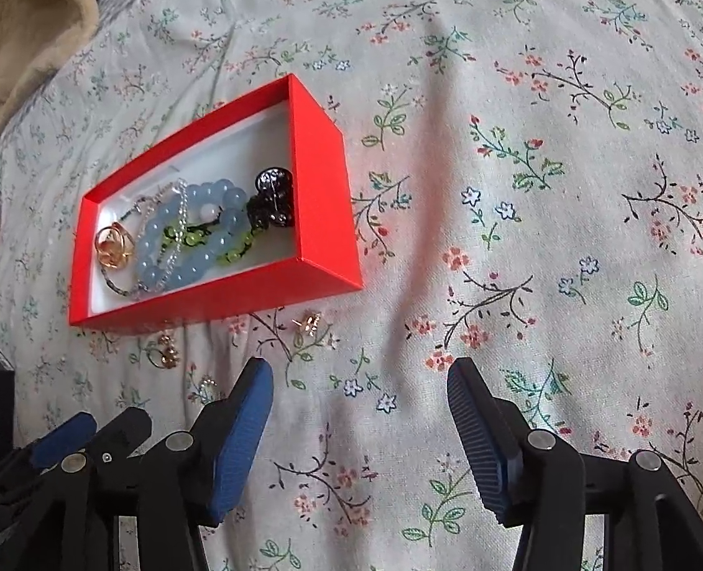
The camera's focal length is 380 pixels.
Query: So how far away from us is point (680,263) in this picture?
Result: It's roughly 5.0 inches from the lens.
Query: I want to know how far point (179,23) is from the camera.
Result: Estimated at 12.1 inches.
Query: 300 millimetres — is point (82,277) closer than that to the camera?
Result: yep
